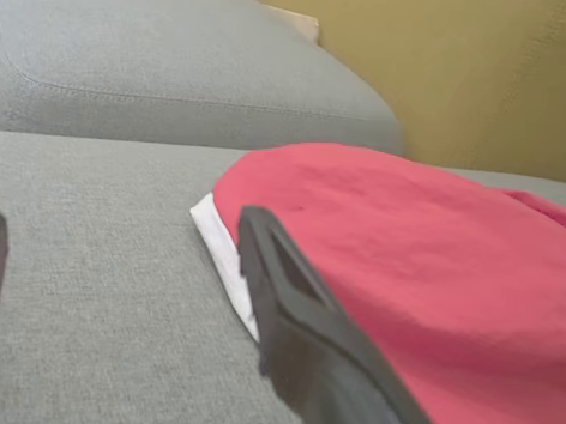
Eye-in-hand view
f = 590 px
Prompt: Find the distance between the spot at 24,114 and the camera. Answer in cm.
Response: 57.4 cm from the camera.

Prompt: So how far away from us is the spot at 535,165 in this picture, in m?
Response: 0.882 m, roughly.

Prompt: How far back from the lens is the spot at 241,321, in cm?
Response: The spot at 241,321 sits about 30.0 cm away.

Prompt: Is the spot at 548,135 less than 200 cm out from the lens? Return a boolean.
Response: true

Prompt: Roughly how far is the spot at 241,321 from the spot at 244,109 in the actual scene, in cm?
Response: roughly 43.8 cm

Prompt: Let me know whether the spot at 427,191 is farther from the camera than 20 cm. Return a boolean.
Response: true

